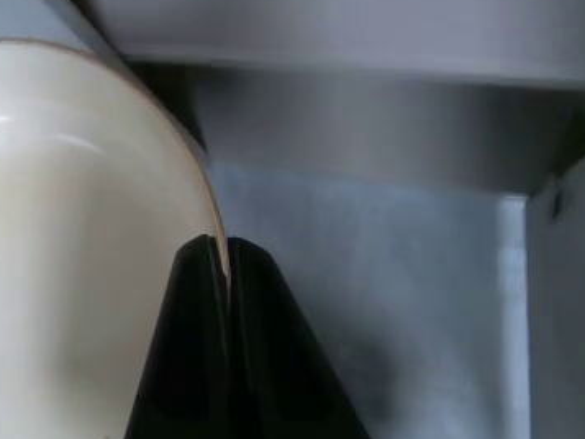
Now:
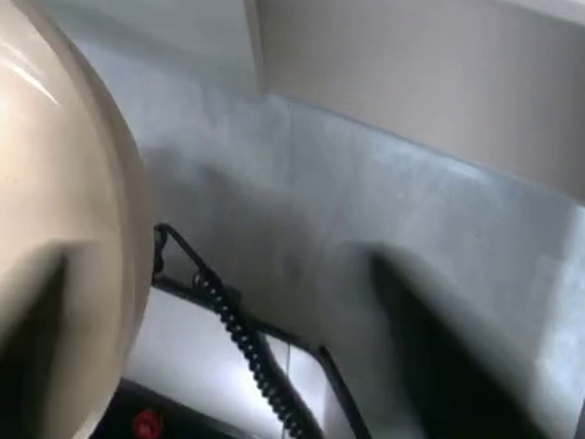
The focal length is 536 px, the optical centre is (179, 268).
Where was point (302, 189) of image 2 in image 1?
[264, 233]
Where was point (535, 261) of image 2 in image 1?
[478, 254]
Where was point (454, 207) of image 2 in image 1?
[395, 222]
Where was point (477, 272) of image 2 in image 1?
[430, 274]
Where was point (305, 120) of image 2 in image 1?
[255, 178]
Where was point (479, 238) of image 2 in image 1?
[423, 244]
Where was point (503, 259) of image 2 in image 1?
[450, 258]
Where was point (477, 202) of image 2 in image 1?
[414, 214]
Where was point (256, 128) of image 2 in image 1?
[218, 193]
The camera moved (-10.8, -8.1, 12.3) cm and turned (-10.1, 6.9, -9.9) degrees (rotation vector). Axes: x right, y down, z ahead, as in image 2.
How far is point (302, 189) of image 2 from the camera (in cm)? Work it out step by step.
Match in image 1: (264, 233)
Lens distortion: small
With the camera's turn undone = (264, 233) rotated by (10.1, -6.9, 9.9) degrees = (213, 147)
Parallax in x = 213 - 302 = -89 px
Pixels from centre = 213 - 179 = 34 px
Depth = (focal length · move right - pixels from centre · move ahead) / parallax = (536 · (-10.8) - 34 · 12.3) / (-89) = (-5788.8 - 418.2) / (-89) = -6207 / (-89) = 69.7 cm
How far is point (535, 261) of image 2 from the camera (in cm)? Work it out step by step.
Match in image 1: (478, 254)
Lens distortion: small
With the camera's turn undone = (478, 254) rotated by (10.1, -6.9, 9.9) degrees = (407, 206)
Parallax in x = 407 - 535 = -128 px
Pixels from centre = 407 - 179 = 228 px
Depth = (focal length · move right - pixels from centre · move ahead) / parallax = (536 · (-10.8) - 228 · 12.3) / (-128) = (-5788.8 - 2804.4) / (-128) = -8593.2 / (-128) = 67.1 cm
